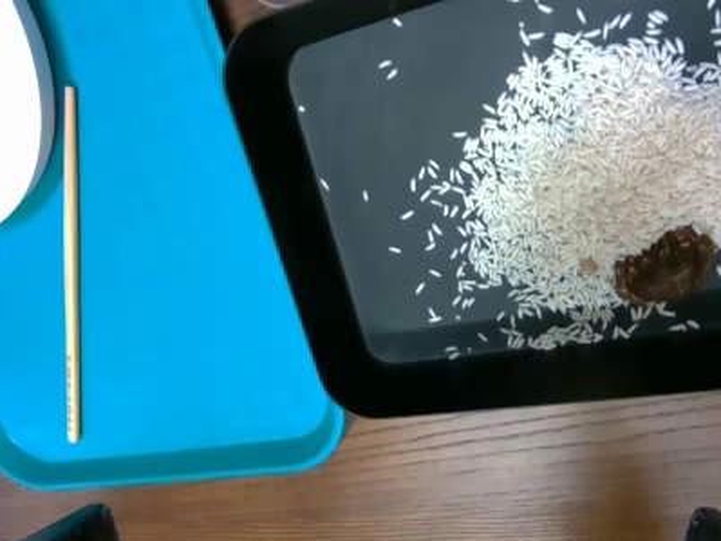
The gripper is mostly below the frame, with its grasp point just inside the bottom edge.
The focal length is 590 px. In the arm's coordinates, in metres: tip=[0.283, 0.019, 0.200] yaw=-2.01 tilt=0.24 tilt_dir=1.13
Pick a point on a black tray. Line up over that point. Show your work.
Black tray: pixel (389, 371)
Where the gripper would land: (506, 223)
Gap right in the picture ≈ -0.056 m
Gap up in the picture ≈ -0.086 m
Picture right, in the arm's axes = (cos(yaw), sin(yaw)) = (cos(-2.01), sin(-2.01)) = (-0.425, -0.905)
Picture up, in the arm's axes = (-sin(yaw), cos(yaw)) = (0.905, -0.425)
Move = gap right · picture right + gap up · picture up = -0.056 · (-0.425, -0.905) + (-0.086) · (0.905, -0.425) = (-0.054, 0.087) m
New position = tip + move = (0.283, 0.019) + (-0.054, 0.087) = (0.229, 0.106) m
Length of the move = √((-0.054)² + 0.087²) = 0.102 m
Lined up before moving (within 0.02 m)? 0.102 ≥ 0.02, so no
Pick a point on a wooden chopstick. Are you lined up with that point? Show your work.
Wooden chopstick: pixel (71, 93)
Where the gripper would land: (506, 223)
Gap right in the picture ≈ -0.229 m
Gap up in the picture ≈ 0.054 m
Picture right, in the arm's axes = (cos(yaw), sin(yaw)) = (cos(-2.01), sin(-2.01)) = (-0.425, -0.905)
Picture up, in the arm's axes = (-sin(yaw), cos(yaw)) = (0.905, -0.425)
Move = gap right · picture right + gap up · picture up = -0.229 · (-0.425, -0.905) + 0.054 · (0.905, -0.425) = (0.146, 0.184) m
New position = tip + move = (0.283, 0.019) + (0.146, 0.184) = (0.429, 0.203) m
Length of the move = √(0.146² + 0.184²) = 0.235 m
Lined up (within 0.02 m)? 0.235 ≥ 0.02, so no
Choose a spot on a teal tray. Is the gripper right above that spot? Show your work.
Teal tray: pixel (208, 406)
Where the gripper would land: (506, 223)
Gap right in the picture ≈ -0.175 m
Gap up in the picture ≈ -0.130 m
Picture right, in the arm's axes = (cos(yaw), sin(yaw)) = (cos(-2.01), sin(-2.01)) = (-0.425, -0.905)
Picture up, in the arm's axes = (-sin(yaw), cos(yaw)) = (0.905, -0.425)
Move = gap right · picture right + gap up · picture up = -0.175 · (-0.425, -0.905) + (-0.130) · (0.905, -0.425) = (-0.043, 0.214) m
New position = tip + move = (0.283, 0.019) + (-0.043, 0.214) = (0.240, 0.233) m
Length of the move = √((-0.043)² + 0.214²) = 0.218 m
Lined up (within 0.02 m)? 0.218 ≥ 0.02, so no
